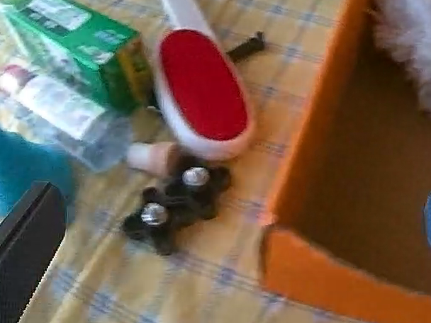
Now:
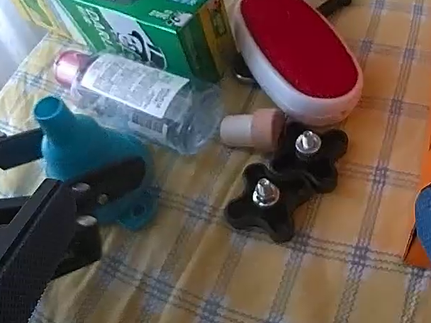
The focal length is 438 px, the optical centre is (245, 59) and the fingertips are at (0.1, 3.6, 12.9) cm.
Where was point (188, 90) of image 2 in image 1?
[105, 117]
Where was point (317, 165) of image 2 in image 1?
[202, 195]
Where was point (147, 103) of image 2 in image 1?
[69, 125]
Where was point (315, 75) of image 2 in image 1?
[211, 119]
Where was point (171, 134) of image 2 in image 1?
[86, 153]
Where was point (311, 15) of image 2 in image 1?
[219, 61]
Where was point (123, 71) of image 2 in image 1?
[54, 93]
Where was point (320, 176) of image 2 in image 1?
[203, 205]
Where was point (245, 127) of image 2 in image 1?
[145, 156]
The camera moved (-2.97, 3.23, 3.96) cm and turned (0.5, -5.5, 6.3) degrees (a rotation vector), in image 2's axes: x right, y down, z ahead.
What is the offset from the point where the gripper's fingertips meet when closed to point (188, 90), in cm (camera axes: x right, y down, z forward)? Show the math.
Same point in image 1: (105, 117)
Lens distortion: too large to triangulate
Depth ≈ 24.0 cm
Right of the camera = (x − centre x) × depth / focal length = (188 − 245) × 24.0 / 438 = -3.1 cm
Down from the camera = (y − centre y) × depth / focal length = (90 − 59) × 24.0 / 438 = 1.7 cm
Offset = (right, down, depth) − fingertips = (-3.1, 1.7, 24.0) − (0.1, 3.6, 12.9) = (-3.2, -1.9, 11.1) cm
Would closing now pinch that exact spot? no
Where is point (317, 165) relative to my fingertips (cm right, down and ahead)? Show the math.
Same point in image 1: (202, 195)
Lens distortion: too large to triangulate
Depth ≈ 21.6 cm
Right of the camera ≈ 3.7 cm
Down from the camera ≈ 5.4 cm
Offset = (right, down, depth) − fingertips = (3.7, 5.4, 21.6) − (0.1, 3.6, 12.9) = (3.6, 1.8, 8.7) cm
Would closing now pinch that exact spot? no
